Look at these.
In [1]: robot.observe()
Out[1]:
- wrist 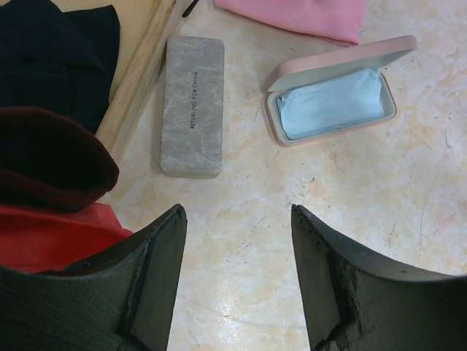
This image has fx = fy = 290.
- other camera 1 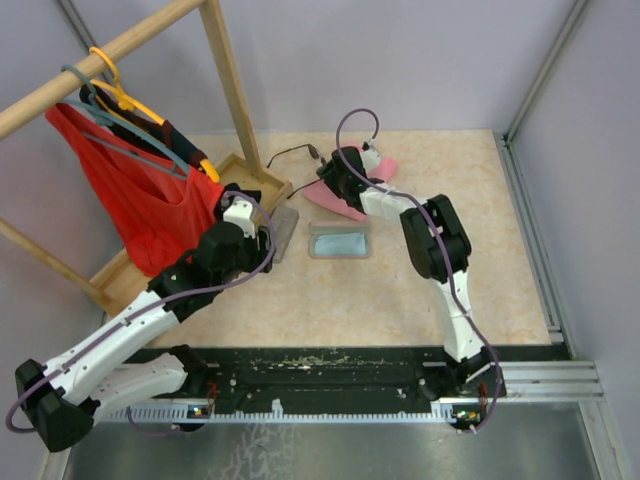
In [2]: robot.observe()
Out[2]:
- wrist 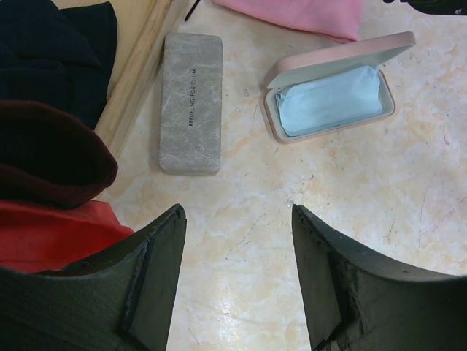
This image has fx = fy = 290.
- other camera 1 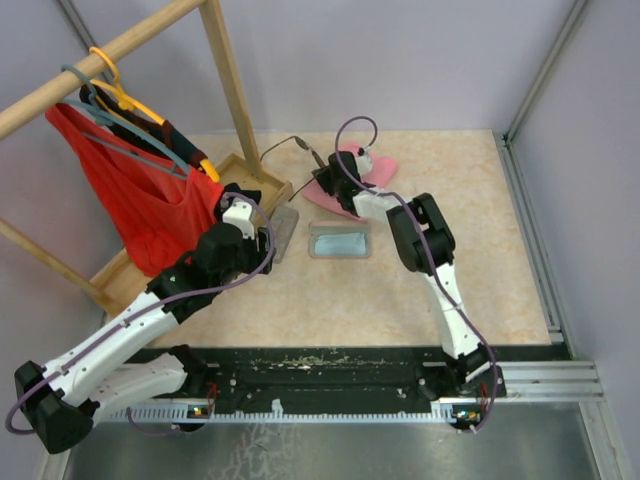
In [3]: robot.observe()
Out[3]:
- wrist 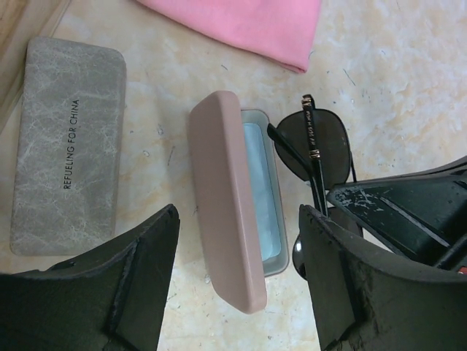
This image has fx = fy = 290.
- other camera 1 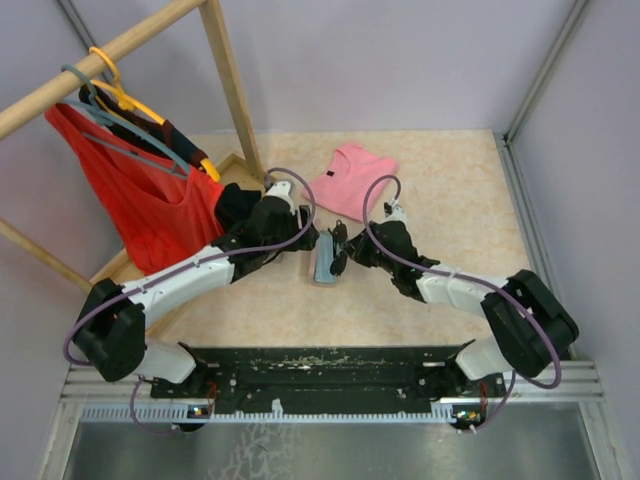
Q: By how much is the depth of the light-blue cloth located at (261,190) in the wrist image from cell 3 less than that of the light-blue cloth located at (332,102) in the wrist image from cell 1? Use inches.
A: 2.8 inches
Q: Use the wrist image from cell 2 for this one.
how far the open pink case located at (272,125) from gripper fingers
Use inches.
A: 8.4 inches
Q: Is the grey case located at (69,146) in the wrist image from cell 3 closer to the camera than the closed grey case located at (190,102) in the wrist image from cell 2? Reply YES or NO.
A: YES
